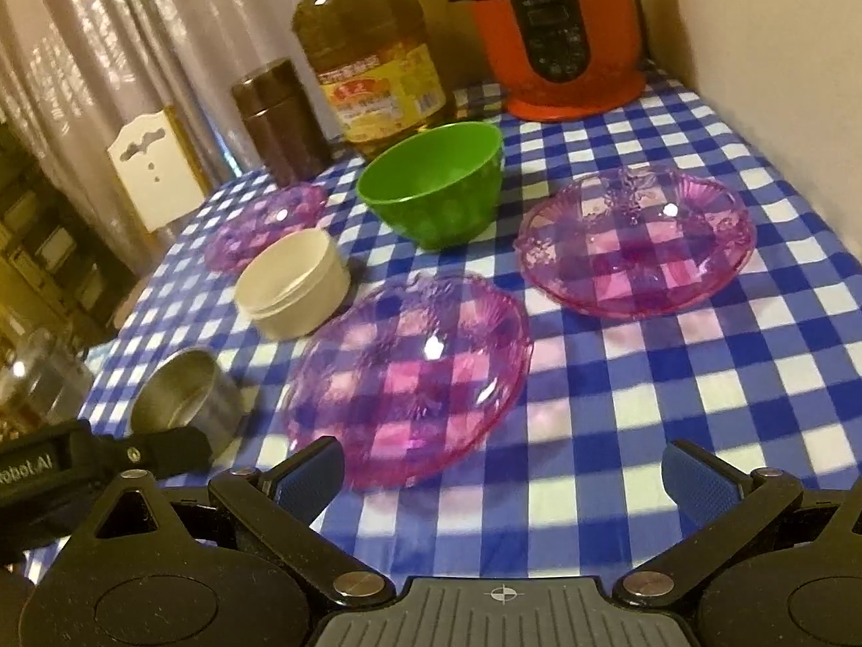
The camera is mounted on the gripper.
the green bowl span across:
12.1 centimetres
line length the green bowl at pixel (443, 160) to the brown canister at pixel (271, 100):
34.0 centimetres
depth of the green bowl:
50.5 centimetres
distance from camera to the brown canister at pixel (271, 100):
62.2 centimetres
